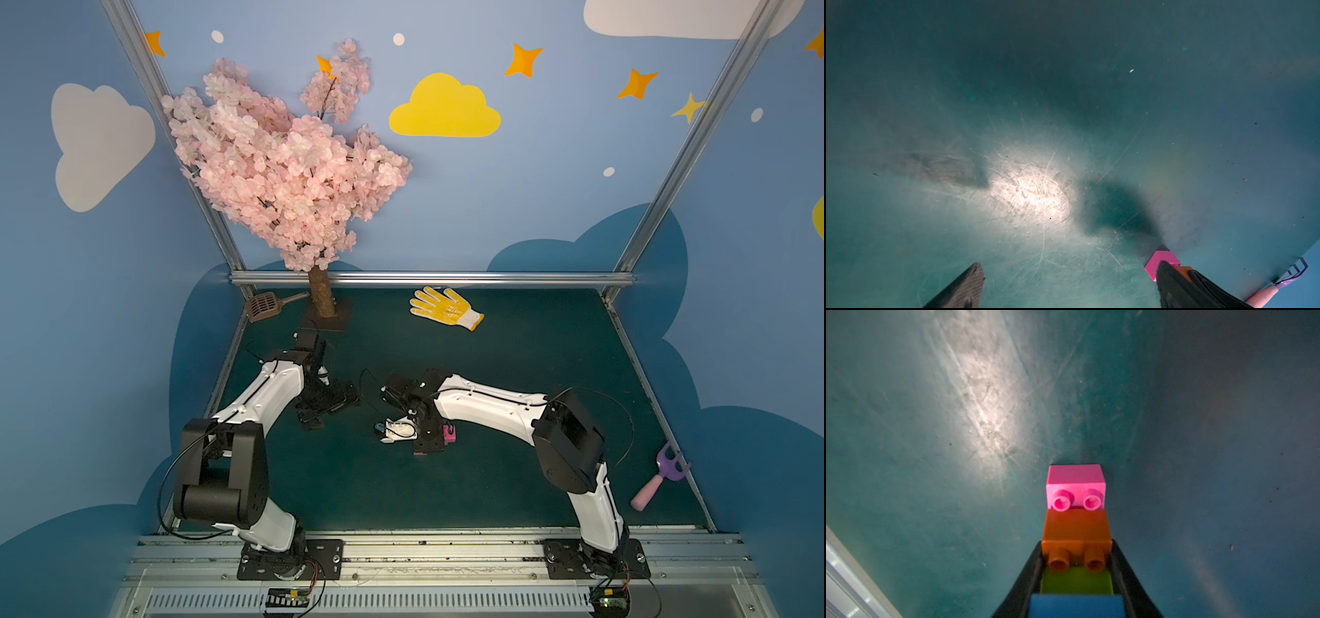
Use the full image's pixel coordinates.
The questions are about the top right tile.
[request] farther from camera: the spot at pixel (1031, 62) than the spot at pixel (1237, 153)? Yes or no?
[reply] no
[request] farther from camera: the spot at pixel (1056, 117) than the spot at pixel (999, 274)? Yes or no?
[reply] no
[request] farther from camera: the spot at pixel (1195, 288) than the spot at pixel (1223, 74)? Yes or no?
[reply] no
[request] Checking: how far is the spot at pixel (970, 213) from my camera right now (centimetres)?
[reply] about 12.7 cm
